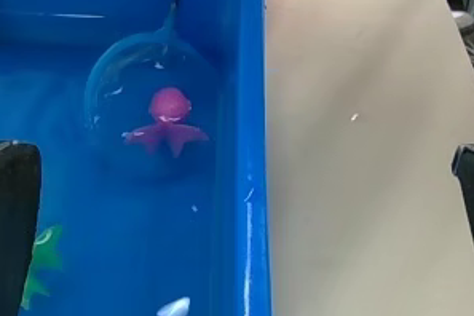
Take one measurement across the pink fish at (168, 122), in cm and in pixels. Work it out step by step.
True span ≈ 3.1 cm
Edge pixels: (132, 143), (189, 111)
Apparent span = √((189 − 132)² + (143 − 111)²) = 65 px
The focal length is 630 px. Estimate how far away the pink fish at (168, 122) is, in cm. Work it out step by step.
Depth = focal length × true span / apparent span = 630 × 3.1 / 65 = 30.0 cm
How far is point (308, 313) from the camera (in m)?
0.25
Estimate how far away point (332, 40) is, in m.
0.37
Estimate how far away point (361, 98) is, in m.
0.34
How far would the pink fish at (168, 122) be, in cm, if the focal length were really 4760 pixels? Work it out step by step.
Depth = focal length × true span / apparent span = 4760 × 3.1 / 65 = 227.0 cm
